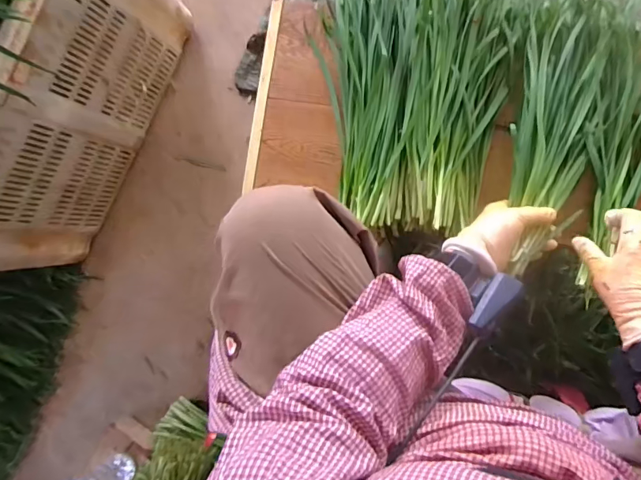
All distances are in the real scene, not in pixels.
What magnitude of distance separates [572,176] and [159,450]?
2.605 feet

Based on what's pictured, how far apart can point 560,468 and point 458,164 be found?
36.4cm

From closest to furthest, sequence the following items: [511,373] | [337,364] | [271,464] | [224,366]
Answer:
[271,464], [337,364], [224,366], [511,373]

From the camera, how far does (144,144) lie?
97.9 centimetres

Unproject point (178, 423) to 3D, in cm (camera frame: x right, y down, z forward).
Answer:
(-25.5, 34.2, 88.8)

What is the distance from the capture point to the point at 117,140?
2.997 feet

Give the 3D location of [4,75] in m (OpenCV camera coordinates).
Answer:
(-0.414, -0.222, 0.664)

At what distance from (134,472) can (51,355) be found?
345 mm

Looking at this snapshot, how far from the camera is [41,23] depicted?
2.203ft

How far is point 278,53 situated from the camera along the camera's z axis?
67.6 cm

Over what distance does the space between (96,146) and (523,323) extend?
31.87 inches

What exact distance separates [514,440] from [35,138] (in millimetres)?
795

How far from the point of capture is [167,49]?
3.009 ft

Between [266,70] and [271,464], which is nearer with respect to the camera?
[271,464]

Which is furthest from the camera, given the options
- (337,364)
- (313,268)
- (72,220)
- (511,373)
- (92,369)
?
(92,369)

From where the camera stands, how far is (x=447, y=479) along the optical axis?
0.976ft

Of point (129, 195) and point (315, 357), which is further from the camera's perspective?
point (129, 195)

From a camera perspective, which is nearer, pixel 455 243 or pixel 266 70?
pixel 455 243

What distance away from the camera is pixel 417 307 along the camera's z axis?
0.429m

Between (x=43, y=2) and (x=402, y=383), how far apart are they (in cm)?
68.7

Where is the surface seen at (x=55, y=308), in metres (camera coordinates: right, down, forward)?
(-0.552, 0.146, 1.055)

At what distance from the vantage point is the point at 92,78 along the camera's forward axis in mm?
798

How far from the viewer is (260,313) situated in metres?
0.441
